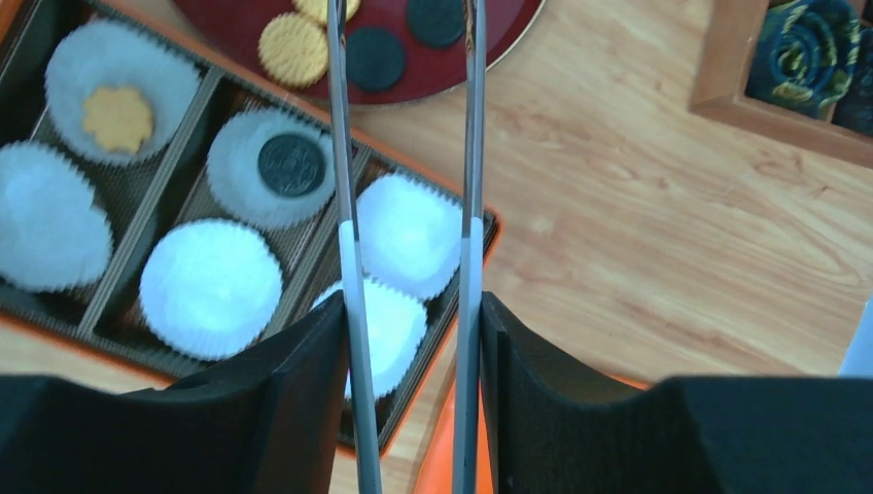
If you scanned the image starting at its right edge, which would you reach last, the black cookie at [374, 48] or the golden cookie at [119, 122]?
The golden cookie
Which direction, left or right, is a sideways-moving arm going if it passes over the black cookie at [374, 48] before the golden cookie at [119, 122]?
Left
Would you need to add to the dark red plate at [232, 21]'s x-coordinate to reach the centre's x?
Yes
